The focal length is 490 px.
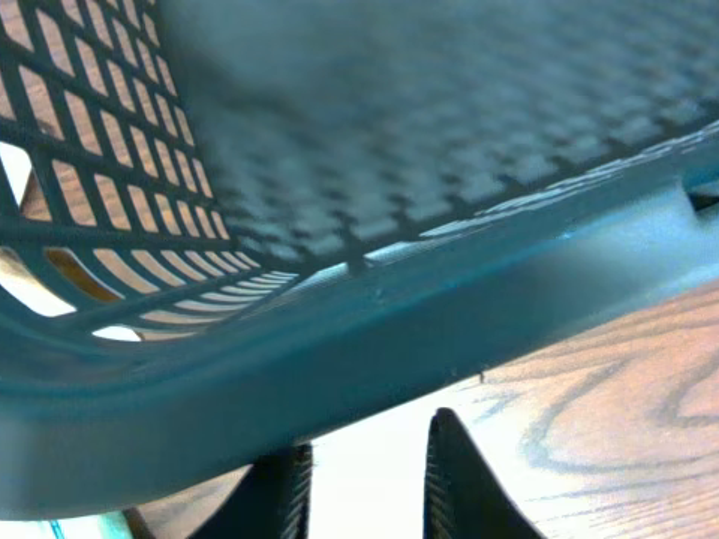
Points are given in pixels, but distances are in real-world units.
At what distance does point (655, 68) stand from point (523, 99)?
0.090 metres

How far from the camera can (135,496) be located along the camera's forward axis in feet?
0.243

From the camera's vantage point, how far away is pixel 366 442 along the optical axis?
0.346 m

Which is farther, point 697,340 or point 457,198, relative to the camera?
point 697,340

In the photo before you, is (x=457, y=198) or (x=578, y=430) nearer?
(x=457, y=198)

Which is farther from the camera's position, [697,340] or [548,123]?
[697,340]

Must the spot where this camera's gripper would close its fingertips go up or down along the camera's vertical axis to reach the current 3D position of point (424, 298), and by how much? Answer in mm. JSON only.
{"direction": "up", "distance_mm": 29}

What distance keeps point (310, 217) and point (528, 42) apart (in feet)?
0.614

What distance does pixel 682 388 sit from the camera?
1.146 feet

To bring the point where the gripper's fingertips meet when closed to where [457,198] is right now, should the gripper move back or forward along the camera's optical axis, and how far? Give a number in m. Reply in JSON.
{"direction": "forward", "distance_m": 0.230}

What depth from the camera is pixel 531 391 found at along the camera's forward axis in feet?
1.143

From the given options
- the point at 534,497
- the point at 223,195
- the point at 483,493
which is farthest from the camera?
the point at 534,497

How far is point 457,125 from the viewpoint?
327 mm

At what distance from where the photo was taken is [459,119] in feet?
1.073

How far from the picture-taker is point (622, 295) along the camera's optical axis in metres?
0.081

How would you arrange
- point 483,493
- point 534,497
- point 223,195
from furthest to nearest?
point 534,497 > point 223,195 > point 483,493

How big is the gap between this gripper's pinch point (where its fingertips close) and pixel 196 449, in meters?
0.030

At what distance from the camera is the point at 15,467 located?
0.071m

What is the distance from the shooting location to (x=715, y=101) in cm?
32.8

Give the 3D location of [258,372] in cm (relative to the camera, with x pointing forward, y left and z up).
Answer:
(7.3, 1.5, -1.6)

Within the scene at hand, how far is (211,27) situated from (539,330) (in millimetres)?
329

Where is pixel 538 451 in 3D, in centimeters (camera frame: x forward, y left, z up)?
(34.7, -12.6, -12.9)

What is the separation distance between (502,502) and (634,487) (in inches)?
13.99

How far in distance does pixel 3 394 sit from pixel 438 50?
32.5 centimetres

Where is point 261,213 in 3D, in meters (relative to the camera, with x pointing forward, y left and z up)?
(0.323, 0.066, 0.038)

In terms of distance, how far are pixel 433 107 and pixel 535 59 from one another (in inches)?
2.97

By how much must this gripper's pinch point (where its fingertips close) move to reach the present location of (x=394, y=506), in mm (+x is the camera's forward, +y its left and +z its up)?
(249, -29, -134)
